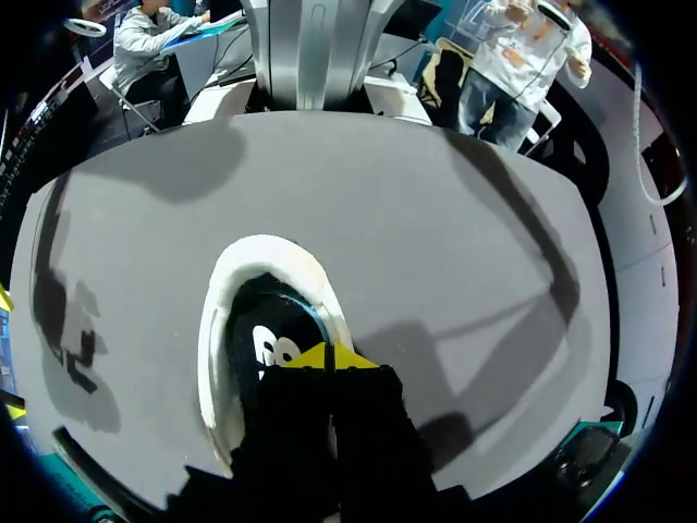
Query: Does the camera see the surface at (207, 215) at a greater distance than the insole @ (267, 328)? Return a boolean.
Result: true
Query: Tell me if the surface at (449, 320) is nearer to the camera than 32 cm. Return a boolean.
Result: true
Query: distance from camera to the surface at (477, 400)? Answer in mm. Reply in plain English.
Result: The camera is separated from the surface at (477, 400) by 185 mm.
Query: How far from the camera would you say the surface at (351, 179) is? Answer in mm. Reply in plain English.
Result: Along the camera's viewing axis, the surface at (351, 179) is 244 mm out.
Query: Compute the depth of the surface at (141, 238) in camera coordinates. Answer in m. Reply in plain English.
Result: The surface at (141, 238) is at a depth of 0.187 m.
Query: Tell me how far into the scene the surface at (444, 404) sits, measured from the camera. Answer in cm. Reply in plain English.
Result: The distance from the camera to the surface at (444, 404) is 18.1 cm.
